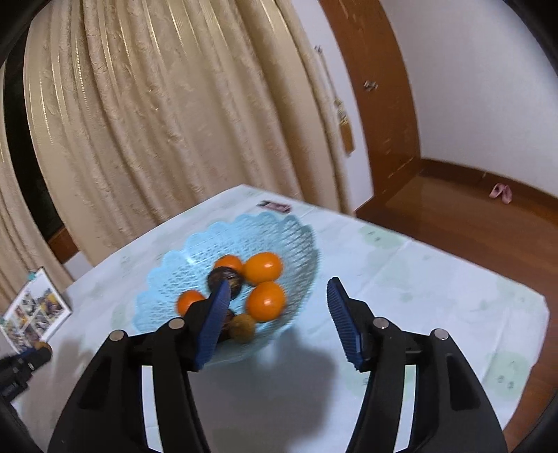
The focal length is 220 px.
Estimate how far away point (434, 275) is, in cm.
16.9
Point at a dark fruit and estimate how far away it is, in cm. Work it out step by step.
Position in the image: (235, 286)
Edges: (207, 276), (242, 287)
Size in the image = sqrt((242 - 207)**2 + (287 - 276)**2) = 37 px
Real size ~ 4.0 cm
Depth = focal length * real size / size in the image = 220 * 4.0 / 37 = 23.8 cm
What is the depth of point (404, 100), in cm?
144.6
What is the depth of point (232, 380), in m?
0.150
